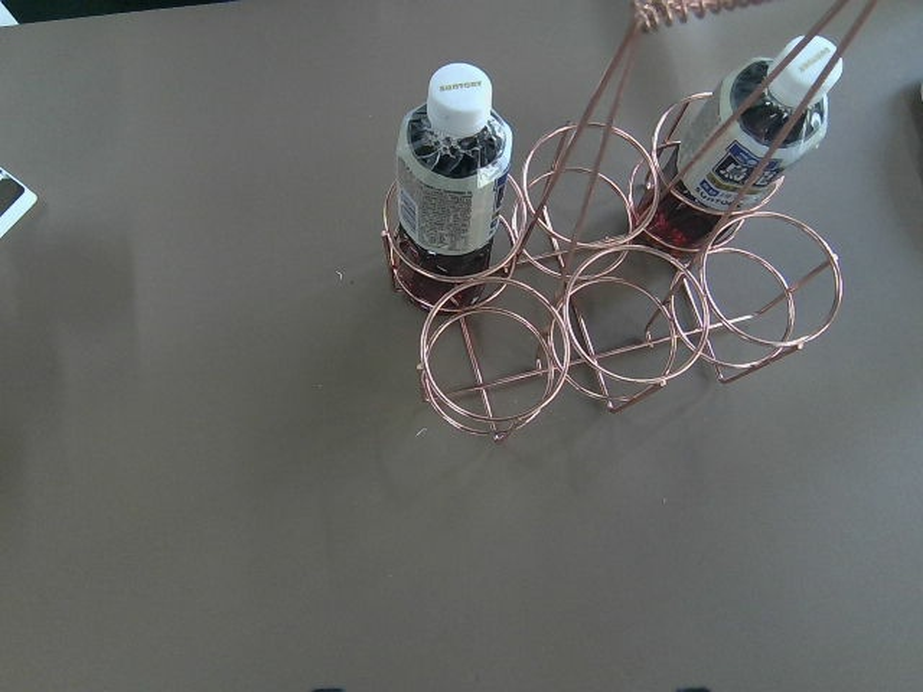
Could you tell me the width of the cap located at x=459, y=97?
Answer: roughly 30 mm
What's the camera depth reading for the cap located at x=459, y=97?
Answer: 310 mm.
